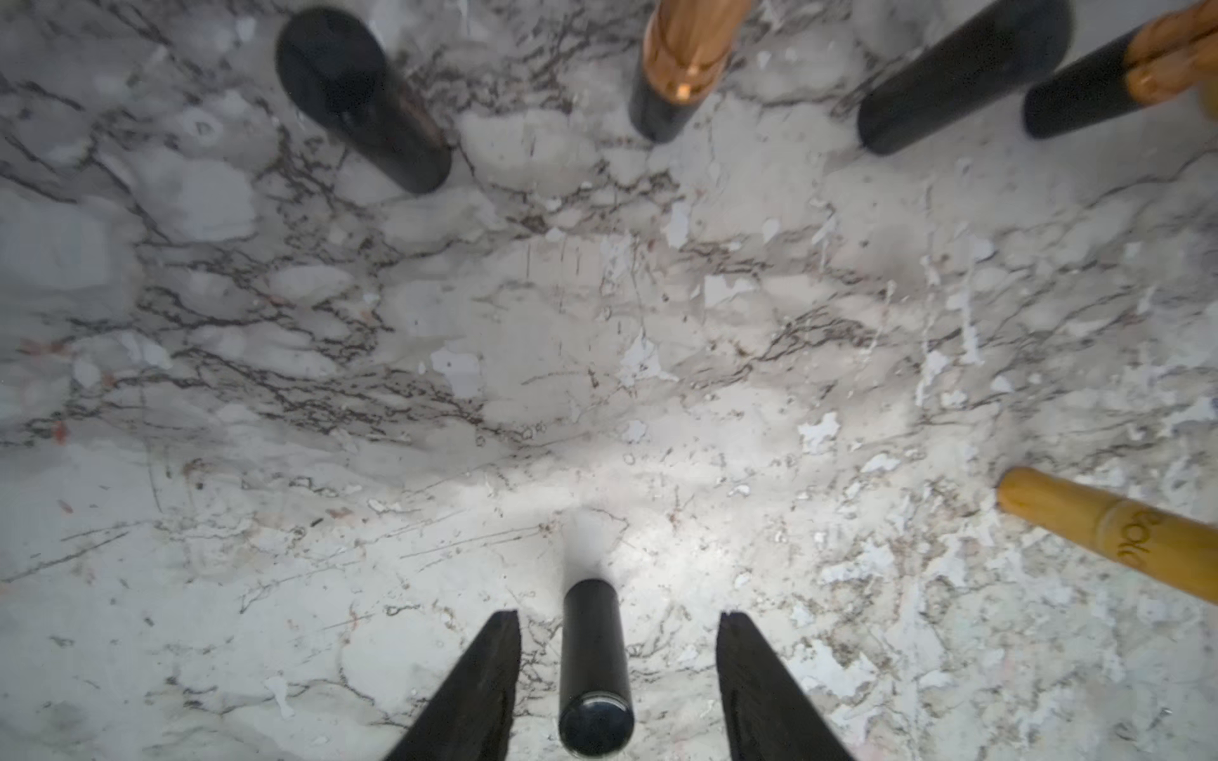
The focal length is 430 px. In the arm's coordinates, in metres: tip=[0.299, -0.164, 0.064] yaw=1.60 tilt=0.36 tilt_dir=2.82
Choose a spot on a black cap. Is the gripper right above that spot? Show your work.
Black cap: at (595, 659)
Where the gripper would land: (595, 521)
Gap right in the picture ≈ -0.003 m
Gap up in the picture ≈ -0.023 m
Picture right, in the arm's axes = (cos(yaw), sin(yaw)) = (cos(1.60), sin(1.60)) = (-0.029, 1.000)
Picture up, in the arm's axes = (-sin(yaw), cos(yaw)) = (-1.000, -0.029)
Move = gap right × picture right + gap up × picture up = -0.003 × (-0.029, 1.000) + (-0.023) × (-1.000, -0.029) = (0.023, -0.002) m
Goal = tip + move = (0.299, -0.164) + (0.023, -0.002) = (0.322, -0.166) m
Distance to move = √(0.023² + (-0.002)²) = 0.023 m
Lined up (within 0.02 m)? 0.023 ≥ 0.02, so no
